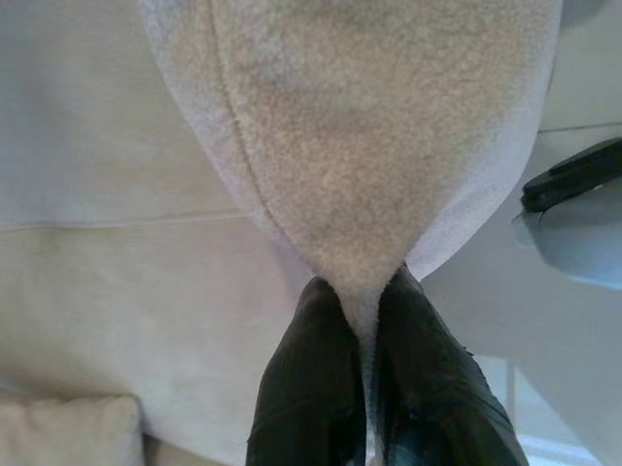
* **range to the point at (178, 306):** 36 centimeters.
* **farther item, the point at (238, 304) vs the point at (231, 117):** The point at (238, 304).
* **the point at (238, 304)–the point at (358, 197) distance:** 28 centimeters.
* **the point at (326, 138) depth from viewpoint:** 6 centimeters.
